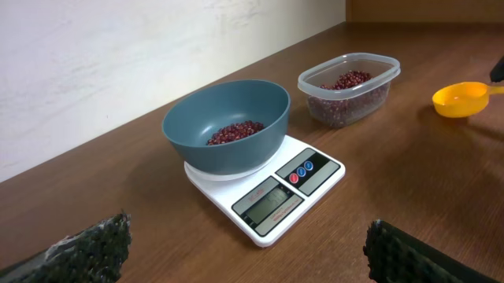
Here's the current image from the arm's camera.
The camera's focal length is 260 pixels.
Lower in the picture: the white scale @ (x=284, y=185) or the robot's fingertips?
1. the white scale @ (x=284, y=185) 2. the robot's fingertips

2

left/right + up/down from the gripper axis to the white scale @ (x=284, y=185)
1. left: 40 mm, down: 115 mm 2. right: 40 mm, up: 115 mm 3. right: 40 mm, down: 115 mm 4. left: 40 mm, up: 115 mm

3

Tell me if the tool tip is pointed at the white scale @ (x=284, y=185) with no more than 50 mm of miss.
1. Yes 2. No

2

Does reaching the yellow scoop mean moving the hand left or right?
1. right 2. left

1

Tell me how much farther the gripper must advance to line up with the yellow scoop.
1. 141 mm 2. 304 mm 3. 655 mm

2

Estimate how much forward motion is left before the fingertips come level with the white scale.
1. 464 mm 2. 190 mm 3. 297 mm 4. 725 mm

2

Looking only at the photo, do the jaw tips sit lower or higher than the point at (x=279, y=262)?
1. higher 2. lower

1

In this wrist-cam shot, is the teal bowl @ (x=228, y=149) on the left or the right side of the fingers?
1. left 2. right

1

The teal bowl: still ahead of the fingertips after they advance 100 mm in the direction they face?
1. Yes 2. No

1

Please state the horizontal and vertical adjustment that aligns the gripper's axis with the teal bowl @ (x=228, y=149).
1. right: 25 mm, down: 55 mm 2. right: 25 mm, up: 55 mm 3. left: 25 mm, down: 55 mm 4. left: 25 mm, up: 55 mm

3

